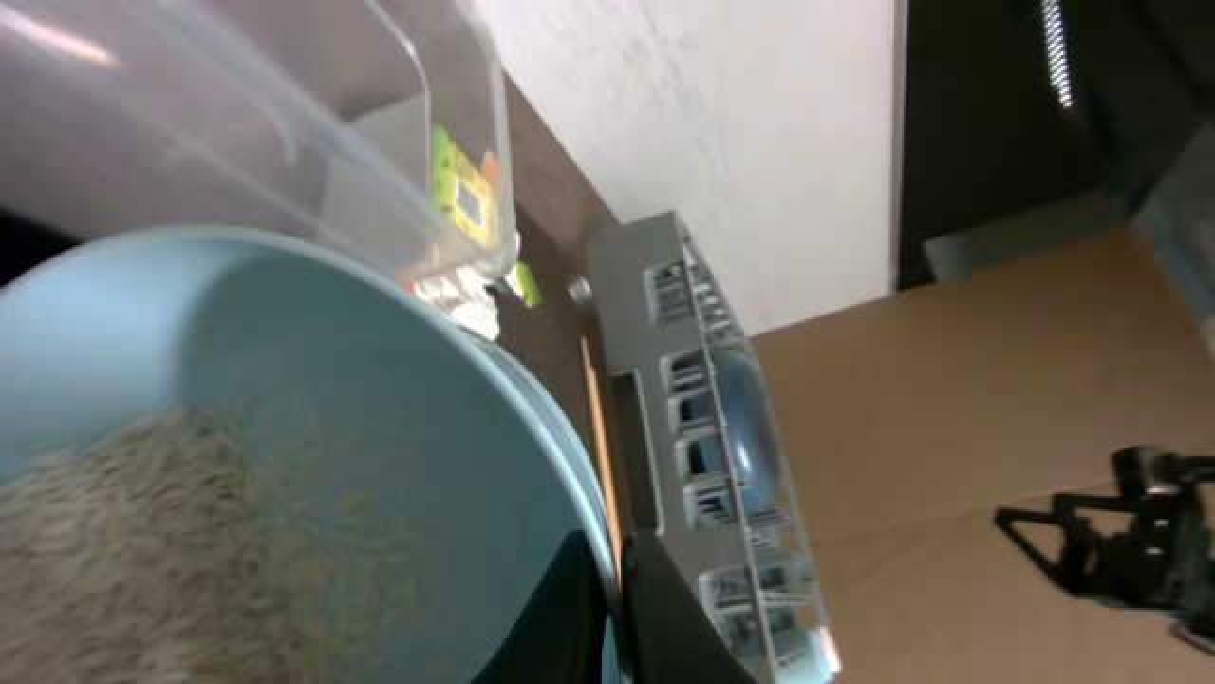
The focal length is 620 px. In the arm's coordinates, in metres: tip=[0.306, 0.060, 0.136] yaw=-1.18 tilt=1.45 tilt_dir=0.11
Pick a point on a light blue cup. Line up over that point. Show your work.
Light blue cup: pixel (230, 320)
Where the gripper would land: (139, 653)
Offset right in the picture ≈ -0.036 m (measured parallel to the ground, though from here the point appears right of the landing spot)
Offset up in the picture ≈ 0.049 m
Picture right, in the arm's axes = (cos(yaw), sin(yaw)) = (cos(-1.18), sin(-1.18)) = (0.381, -0.925)
Picture up, in the arm's axes = (-sin(yaw), cos(yaw)) = (0.925, 0.381)
Move = offset right × picture right + offset up × picture up = -0.036 × (0.381, -0.925) + 0.049 × (0.925, 0.381) = (0.032, 0.052) m
New position = tip + move = (0.306, 0.060) + (0.032, 0.052) = (0.338, 0.112) m
Distance to move = √(0.032² + 0.052²) = 0.061 m
Lined up already (within 0.02 m)? 0.061 ≥ 0.02, so no
